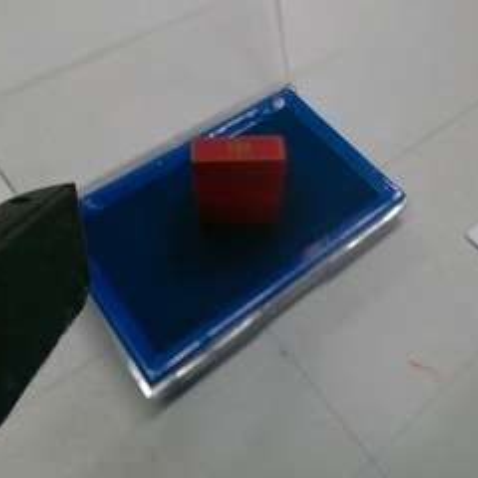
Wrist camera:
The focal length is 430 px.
Does the left side of the frame lie nearer to the shallow blue case located at x=150, y=289 than the right side does?
A: no B: yes
B
In which direction, left or right, would the shallow blue case located at x=150, y=289 travel across the frame if it were brought toward the middle?
A: left B: right
B
